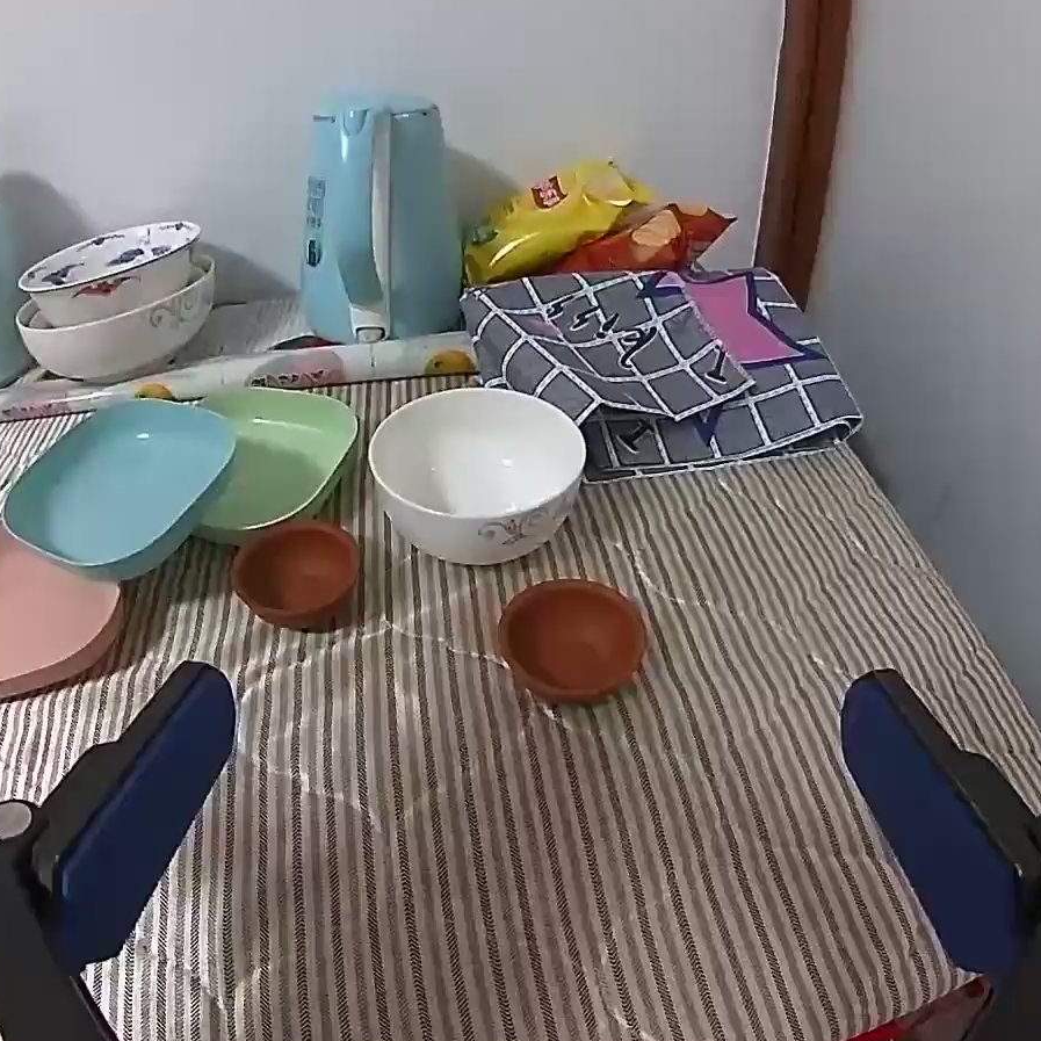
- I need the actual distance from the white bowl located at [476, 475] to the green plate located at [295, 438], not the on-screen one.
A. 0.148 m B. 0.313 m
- A
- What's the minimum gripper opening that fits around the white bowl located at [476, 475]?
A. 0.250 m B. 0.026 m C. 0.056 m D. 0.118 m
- D
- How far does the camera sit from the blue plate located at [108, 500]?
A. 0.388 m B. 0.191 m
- A
